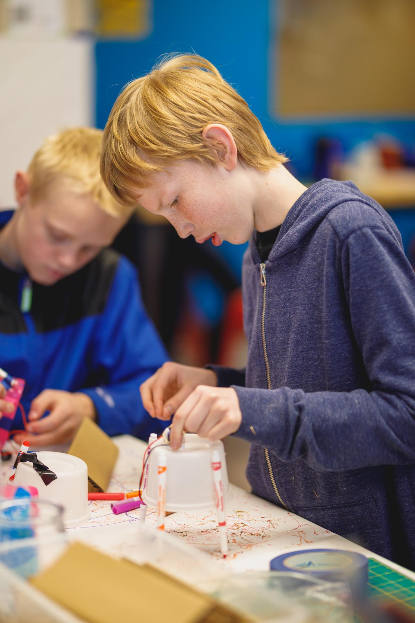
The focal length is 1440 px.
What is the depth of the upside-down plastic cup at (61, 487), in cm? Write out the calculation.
Edge pixels: (13, 483), (87, 483)
Actual size across the line of sight ≈ 9.3 cm
Size in the image = 87 − 13 = 74 px
Depth = focal length × actual size ÷ size in the image = 1440 × 9.3 ÷ 74 = 181.0 cm
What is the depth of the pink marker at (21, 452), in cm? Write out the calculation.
Edge pixels: (27, 440), (10, 481)
Actual size across the line of sight ≈ 5.6 cm
Size in the image = √((27 − 10)² + (481 − 440)²) = 44 px
Depth = focal length × actual size ÷ size in the image = 1440 × 5.6 ÷ 44 = 183.3 cm
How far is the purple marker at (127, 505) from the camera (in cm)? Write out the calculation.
Edge pixels: (111, 510), (141, 502)
Actual size across the line of sight ≈ 3.9 cm
Size in the image = √((141 − 111)² + (510 − 502)²) = 31 px
Depth = focal length × actual size ÷ size in the image = 1440 × 3.9 ÷ 31 = 181.2 cm
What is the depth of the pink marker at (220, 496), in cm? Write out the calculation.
Edge pixels: (215, 449), (224, 557)
Actual size across the line of sight ≈ 12.8 cm
Size in the image = √((224 − 215)² + (557 − 449)²) = 108 px
Depth = focal length × actual size ÷ size in the image = 1440 × 12.8 ÷ 108 = 170.7 cm
